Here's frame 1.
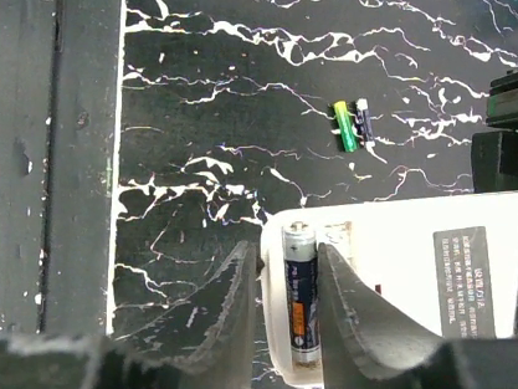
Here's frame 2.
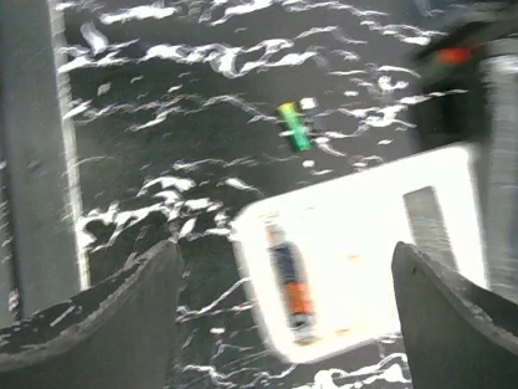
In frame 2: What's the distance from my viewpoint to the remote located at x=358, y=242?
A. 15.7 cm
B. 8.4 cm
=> A
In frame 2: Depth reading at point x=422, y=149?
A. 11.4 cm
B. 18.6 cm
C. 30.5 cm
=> B
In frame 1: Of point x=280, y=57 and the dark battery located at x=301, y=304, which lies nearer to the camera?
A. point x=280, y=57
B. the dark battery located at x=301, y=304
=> B
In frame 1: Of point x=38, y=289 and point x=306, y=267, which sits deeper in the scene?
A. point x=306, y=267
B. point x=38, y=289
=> B
